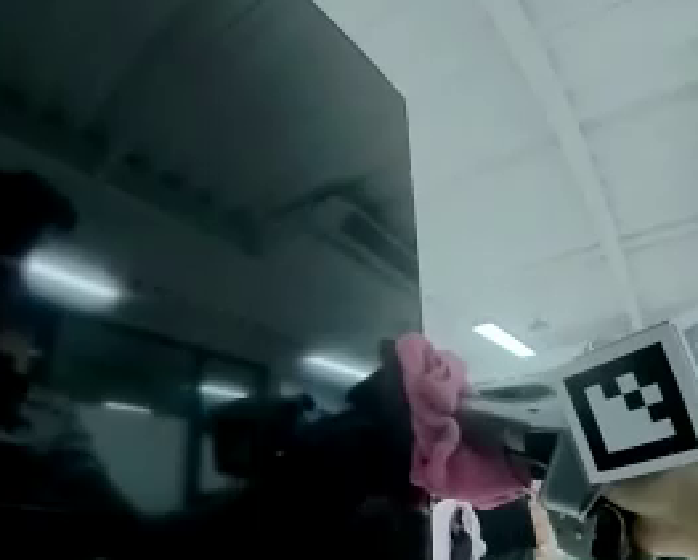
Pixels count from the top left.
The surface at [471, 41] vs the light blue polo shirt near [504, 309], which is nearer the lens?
Not in view
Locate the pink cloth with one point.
[433, 428]
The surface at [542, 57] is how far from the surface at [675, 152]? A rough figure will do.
3ft
